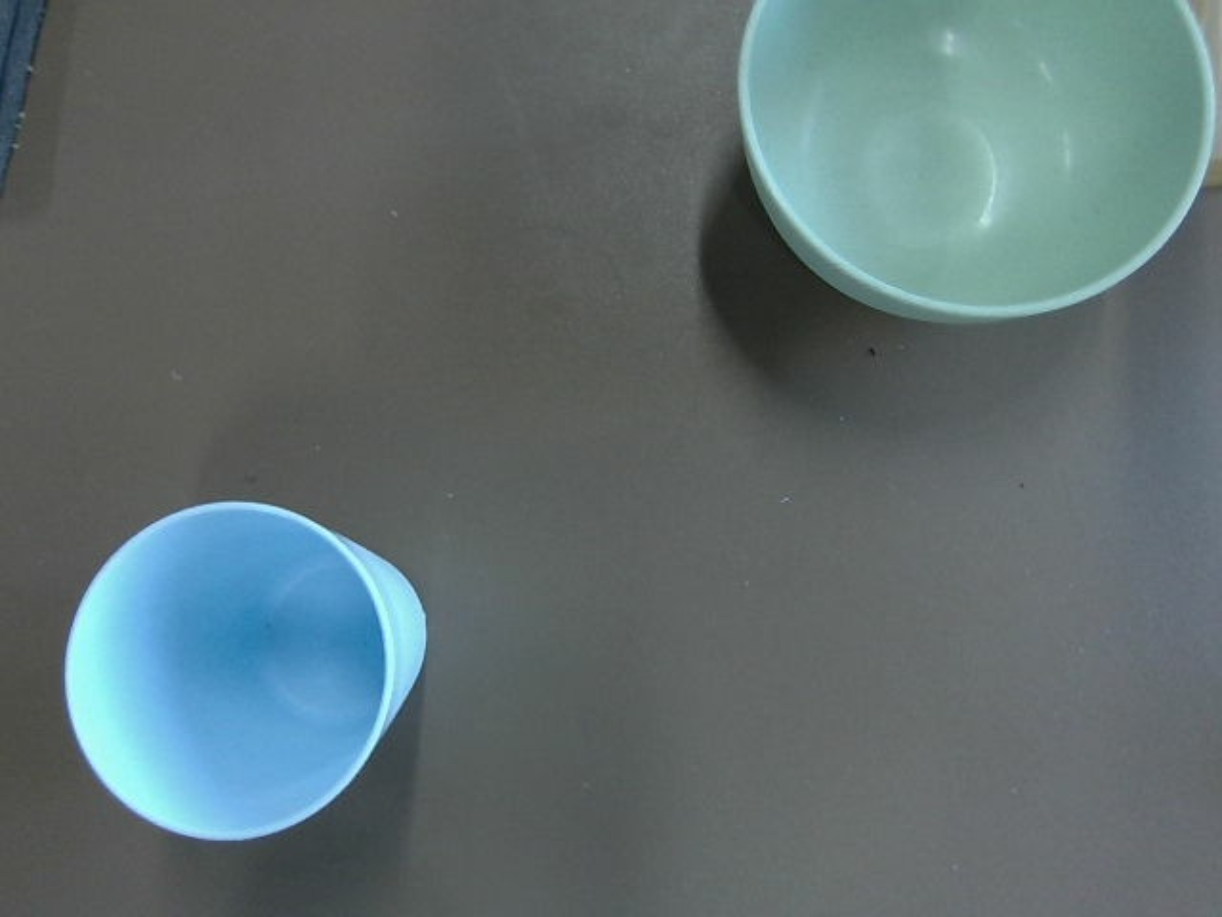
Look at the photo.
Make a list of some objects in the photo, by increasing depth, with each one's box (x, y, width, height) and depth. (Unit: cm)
- light blue cup: [65, 502, 361, 339], 27.3 cm
- light green bowl: [739, 0, 475, 323], 29.9 cm

